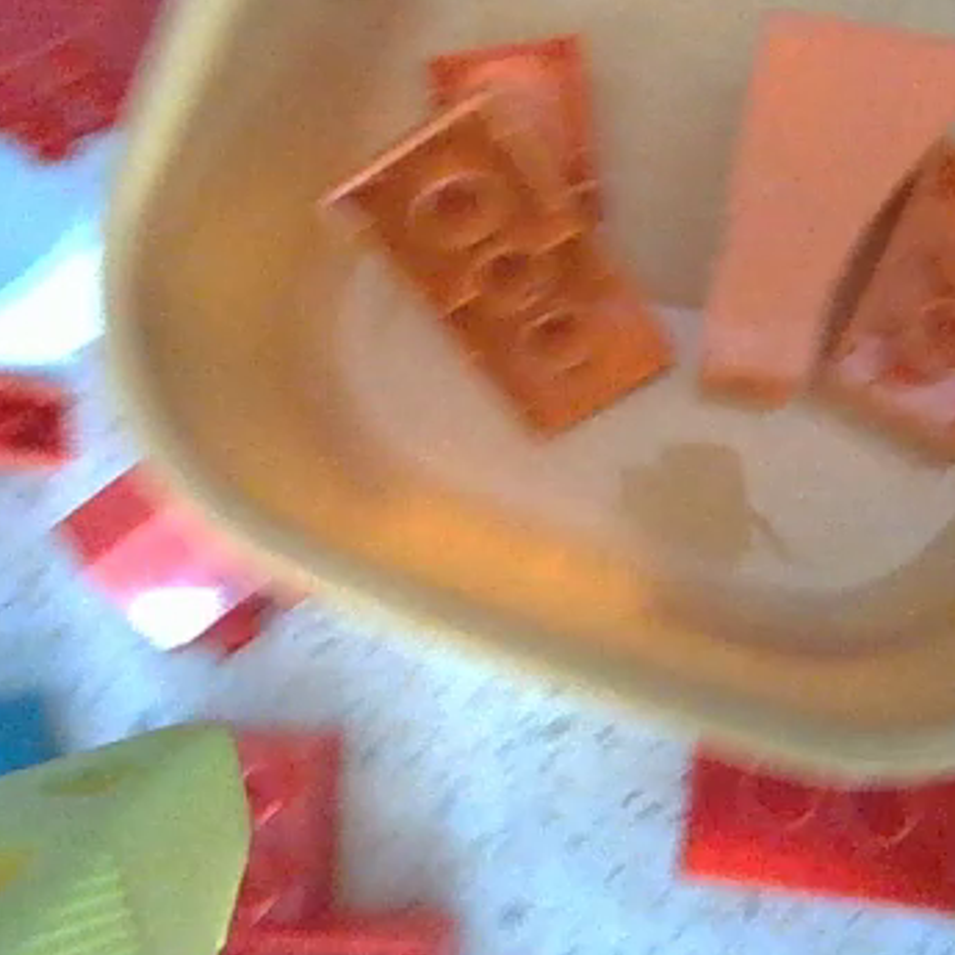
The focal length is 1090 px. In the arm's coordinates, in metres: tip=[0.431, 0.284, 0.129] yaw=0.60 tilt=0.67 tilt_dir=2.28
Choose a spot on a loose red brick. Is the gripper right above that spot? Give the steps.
Loose red brick: at (829, 831)
Spot straight below the gripper: (644, 717)
Error right in the picture ~ 0.027 m
Error up in the picture ~ -0.022 m
Picture right, in the arm's axes = (cos(yaw), sin(yaw)) = (cos(0.60), sin(0.60)) = (0.825, 0.565)
Picture up, in the arm's axes = (-sin(yaw), cos(yaw)) = (-0.565, 0.825)
Move = error right * picture right + error up * picture up = 0.027 * (0.825, 0.565) + (-0.022) * (-0.565, 0.825) = (0.035, -0.003) m
Target = tip + move = (0.431, 0.284) + (0.035, -0.003) = (0.466, 0.281) m
Length of the move = sqrt(0.035**2 + (-0.003)**2) = 0.035 m
Lined up (within 0.02 m)? 0.035 >= 0.02, so no
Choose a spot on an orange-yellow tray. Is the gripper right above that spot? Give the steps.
Orange-yellow tray: at (206, 300)
Spot straight below the gripper: (644, 717)
Error right in the picture ~ -0.072 m
Error up in the picture ~ 0.064 m
Picture right, in the arm's axes = (cos(yaw), sin(yaw)) = (cos(0.60), sin(0.60)) = (0.825, 0.565)
Picture up, in the arm's axes = (-sin(yaw), cos(yaw)) = (-0.565, 0.825)
Move = error right * picture right + error up * picture up = -0.072 * (0.825, 0.565) + 0.064 * (-0.565, 0.825) = (-0.096, 0.012) m
Target = tip + move = (0.431, 0.284) + (-0.096, 0.012) = (0.335, 0.296) m
Length of the move = sqrt((-0.096)**2 + 0.012**2) = 0.097 m
Lined up (within 0.02 m)? 0.097 >= 0.02, so no
